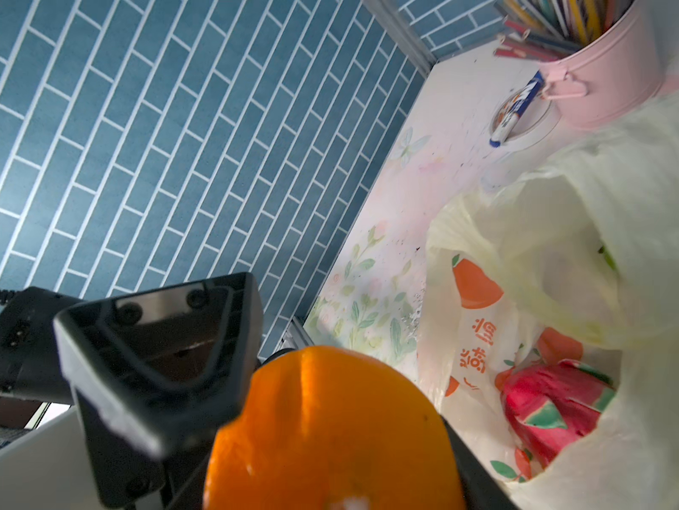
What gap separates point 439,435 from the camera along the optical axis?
6.5cm

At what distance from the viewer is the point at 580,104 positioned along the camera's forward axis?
34.8cm

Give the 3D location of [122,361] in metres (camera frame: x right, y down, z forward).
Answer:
(-0.055, 0.025, 0.071)

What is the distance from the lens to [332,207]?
30.74 inches

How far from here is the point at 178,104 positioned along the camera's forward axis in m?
0.572

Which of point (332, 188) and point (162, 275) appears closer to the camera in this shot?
point (162, 275)

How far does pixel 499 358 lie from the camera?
0.306m

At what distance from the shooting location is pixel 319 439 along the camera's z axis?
6.0 centimetres

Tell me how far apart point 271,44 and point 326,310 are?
56.1 cm

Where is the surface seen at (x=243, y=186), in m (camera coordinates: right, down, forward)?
(-0.223, -0.146, 0.666)

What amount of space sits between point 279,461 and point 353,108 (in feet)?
2.570

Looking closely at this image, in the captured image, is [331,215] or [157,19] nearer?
[157,19]

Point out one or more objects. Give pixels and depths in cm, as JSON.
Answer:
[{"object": "dragon fruit", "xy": [551, 406], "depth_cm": 22.4}]

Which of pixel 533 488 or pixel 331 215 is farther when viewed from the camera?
pixel 331 215

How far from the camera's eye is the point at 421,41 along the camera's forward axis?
74.4cm

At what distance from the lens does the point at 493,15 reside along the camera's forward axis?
0.594 m

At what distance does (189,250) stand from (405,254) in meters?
0.478

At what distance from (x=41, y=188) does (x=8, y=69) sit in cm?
17.2
